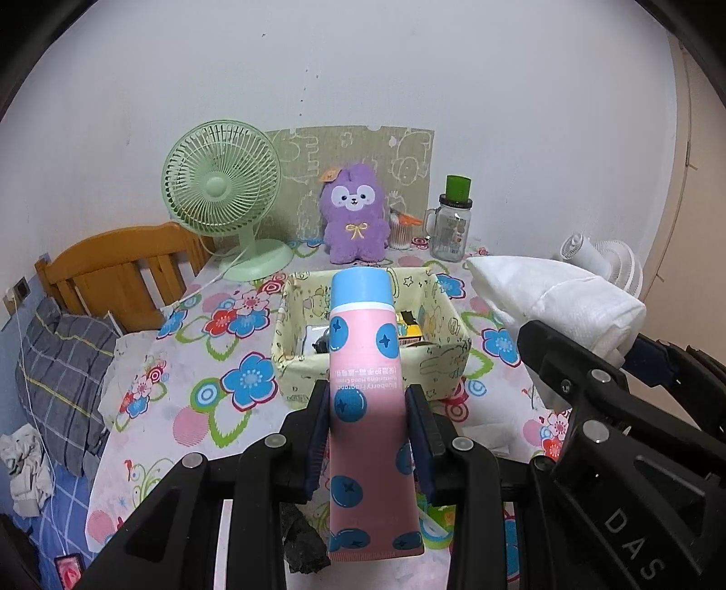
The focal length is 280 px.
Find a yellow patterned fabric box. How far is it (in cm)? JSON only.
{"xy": [437, 363], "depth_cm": 26.8}
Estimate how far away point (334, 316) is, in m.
0.116
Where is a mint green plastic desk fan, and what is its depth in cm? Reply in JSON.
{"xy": [220, 179], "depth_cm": 35.9}
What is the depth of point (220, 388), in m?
0.329
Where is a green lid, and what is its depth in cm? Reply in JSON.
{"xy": [457, 185], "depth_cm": 49.8}
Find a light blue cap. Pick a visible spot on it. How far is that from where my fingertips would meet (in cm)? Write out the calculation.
Where the fingertips would meet: pixel (365, 390), depth ≈ 13.1 cm
Light blue cap: pixel (356, 283), depth ≈ 11.6 cm
Forward = object depth − fingertip depth = 11.6 − 13.1 = -1.5 cm
Right of the fingertips ≈ -0.4 cm
Down from the fingertips ≈ -4.9 cm
Total distance = √(forward² + right² + down²) = √((-1.5)² + (-0.4)² + (-4.9)²) = 5.1 cm
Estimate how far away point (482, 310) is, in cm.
46.1
